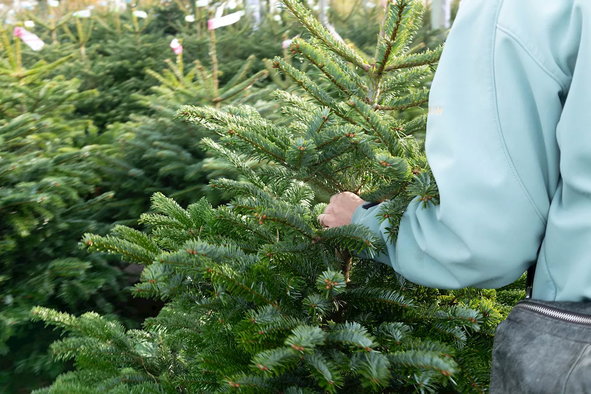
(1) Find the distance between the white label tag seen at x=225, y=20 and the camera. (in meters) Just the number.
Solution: 2.36
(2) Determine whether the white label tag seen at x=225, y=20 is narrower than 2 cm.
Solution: No
